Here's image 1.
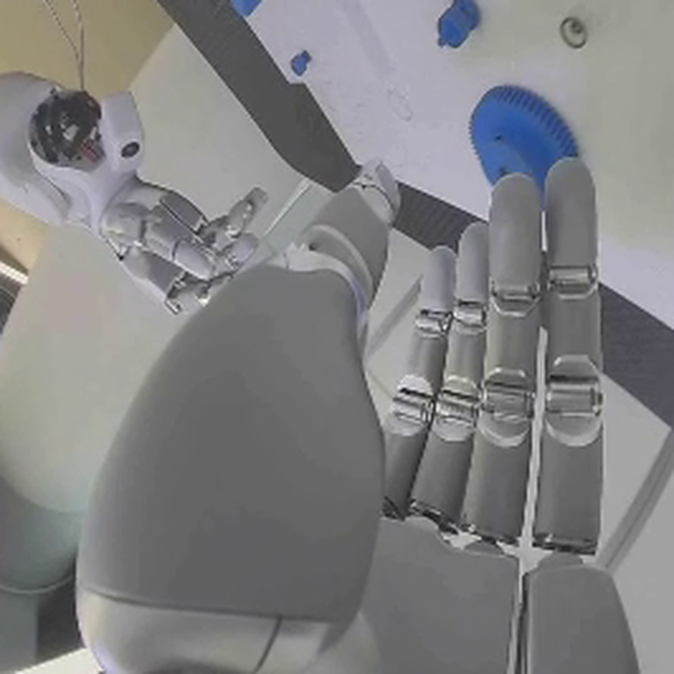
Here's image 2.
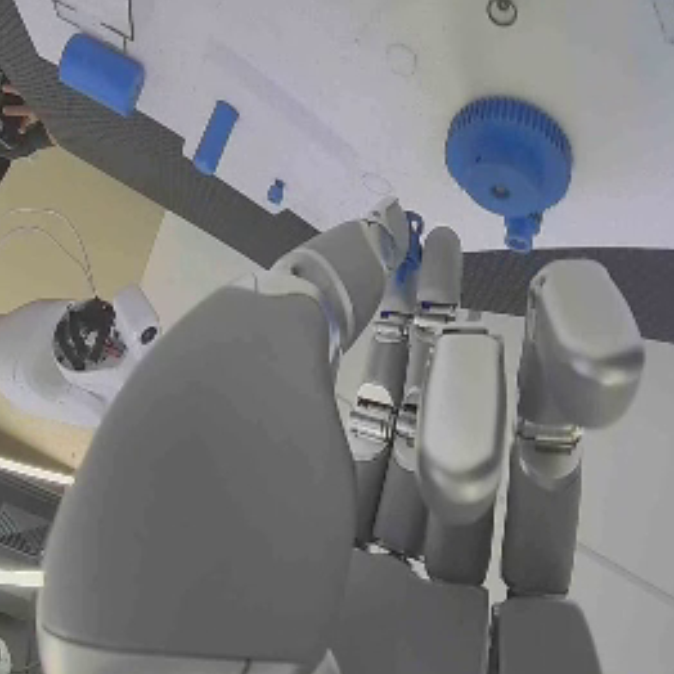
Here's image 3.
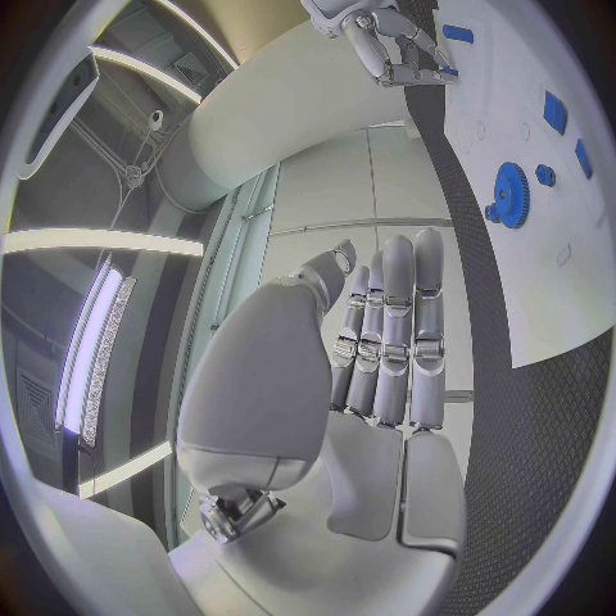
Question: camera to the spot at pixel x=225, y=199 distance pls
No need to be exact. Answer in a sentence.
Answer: The z-distance from the camera to the spot at pixel x=225, y=199 is 169 centimeters.

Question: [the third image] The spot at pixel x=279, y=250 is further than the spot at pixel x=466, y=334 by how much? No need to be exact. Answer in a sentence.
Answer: From the camera, the spot at pixel x=279, y=250 is more distant than the spot at pixel x=466, y=334 by 58 centimeters.

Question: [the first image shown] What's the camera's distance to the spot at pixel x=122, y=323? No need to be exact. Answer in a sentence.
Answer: The spot at pixel x=122, y=323 sits 125 centimeters from the camera.

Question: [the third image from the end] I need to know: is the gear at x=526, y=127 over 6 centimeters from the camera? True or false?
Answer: true

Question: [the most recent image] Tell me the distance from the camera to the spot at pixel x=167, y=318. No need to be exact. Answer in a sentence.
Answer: The estimated depth of the spot at pixel x=167, y=318 from the camera is 140 centimeters.

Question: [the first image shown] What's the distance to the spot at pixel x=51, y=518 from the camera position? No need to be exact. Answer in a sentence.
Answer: The range from the camera to the spot at pixel x=51, y=518 is 134 centimeters.

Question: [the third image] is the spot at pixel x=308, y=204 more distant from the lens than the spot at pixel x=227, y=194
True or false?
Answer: false

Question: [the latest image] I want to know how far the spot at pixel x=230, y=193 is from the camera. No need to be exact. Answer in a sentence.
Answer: The estimated depth of the spot at pixel x=230, y=193 from the camera is 175 centimeters.

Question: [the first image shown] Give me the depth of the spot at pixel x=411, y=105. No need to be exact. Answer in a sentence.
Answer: The z-distance from the camera to the spot at pixel x=411, y=105 is 20 centimeters.

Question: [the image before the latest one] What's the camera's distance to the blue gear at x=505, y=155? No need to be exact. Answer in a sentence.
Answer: The distance from the camera to the blue gear at x=505, y=155 is 14 centimeters.

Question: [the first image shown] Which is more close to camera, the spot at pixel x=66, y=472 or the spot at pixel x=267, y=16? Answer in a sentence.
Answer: Looking at the spot at pixel x=66, y=472 and the spot at pixel x=267, y=16, the camera sits closer to the spot at pixel x=267, y=16.

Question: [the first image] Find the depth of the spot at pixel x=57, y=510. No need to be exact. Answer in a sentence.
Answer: The camera is separated from the spot at pixel x=57, y=510 by 134 centimeters.

